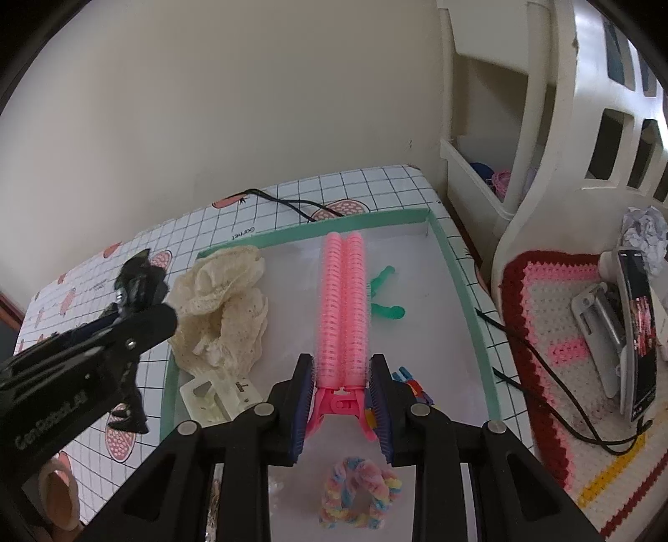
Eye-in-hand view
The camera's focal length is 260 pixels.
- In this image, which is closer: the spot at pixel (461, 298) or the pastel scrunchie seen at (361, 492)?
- the pastel scrunchie seen at (361, 492)
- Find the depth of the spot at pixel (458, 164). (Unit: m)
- The camera is 0.312 metres from the spot at pixel (458, 164).
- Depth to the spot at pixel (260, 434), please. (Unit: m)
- It's 0.066 metres away.
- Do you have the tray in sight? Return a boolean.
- True
